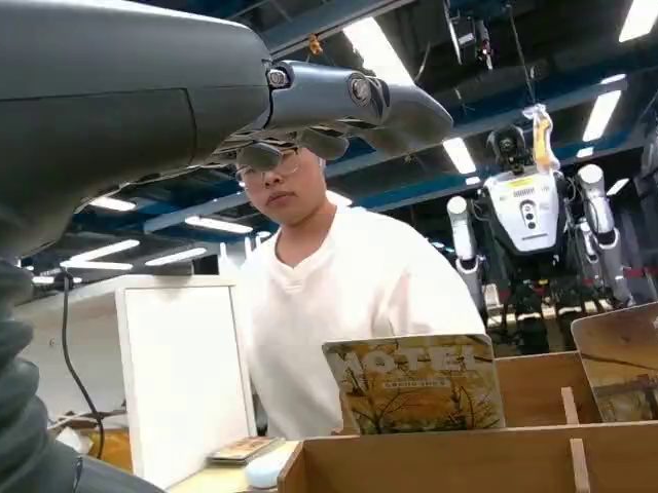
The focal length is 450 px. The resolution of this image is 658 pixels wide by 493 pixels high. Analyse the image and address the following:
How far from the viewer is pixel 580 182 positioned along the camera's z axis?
1.83m

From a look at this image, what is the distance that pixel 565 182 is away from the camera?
6.064 ft

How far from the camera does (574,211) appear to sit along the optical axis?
1.87 metres

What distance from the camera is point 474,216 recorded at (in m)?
2.06

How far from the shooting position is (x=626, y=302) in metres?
1.78
